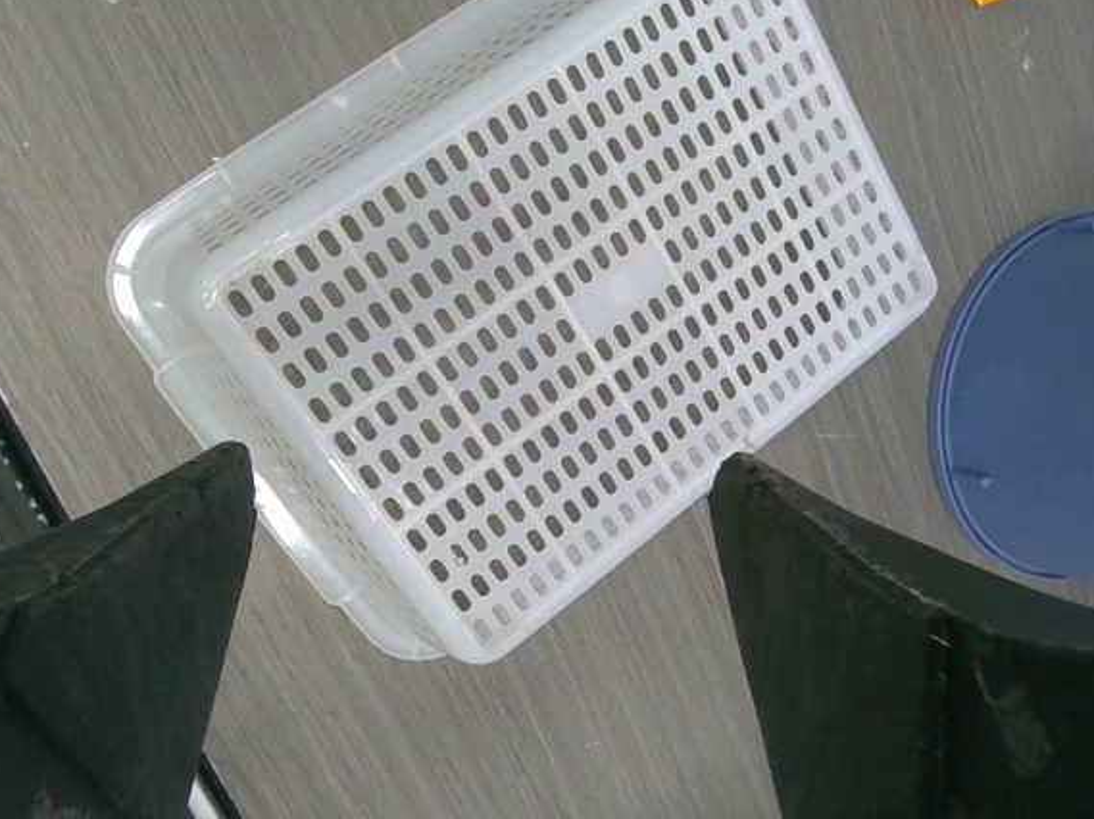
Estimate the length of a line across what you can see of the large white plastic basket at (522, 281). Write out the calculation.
Real size ≈ 24.7 cm
Edges: (392, 52), (691, 500)
Size in the image = √((691 − 392)² + (500 − 52)²) = 539 px
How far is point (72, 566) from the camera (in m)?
0.089
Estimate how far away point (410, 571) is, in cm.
31.9
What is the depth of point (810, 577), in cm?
10.3
